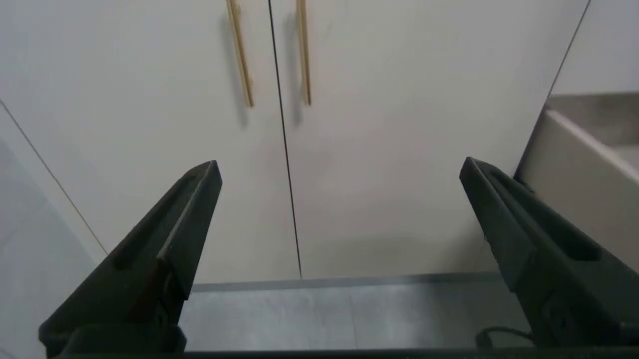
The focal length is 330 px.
What is the direct line distance between the point at column 460, row 267 and the point at column 65, row 248 in metres?
0.841 m or so.

Is it the point at column 475, row 243 or the point at column 197, row 116 that's closer to the camera?
The point at column 197, row 116, by the look of it.

Which is at less depth: the point at column 460, row 267 or the point at column 65, row 248?
I'd say the point at column 65, row 248.

Need the farther of the point at column 122, row 179 and the point at column 480, row 242 from the camera.
the point at column 480, row 242

Range to the point at column 77, row 100 in metres?
Looks like 0.460 m.

How far is the point at column 475, row 243 located from the point at column 77, row 100 in metres?
Approximately 0.784 m.

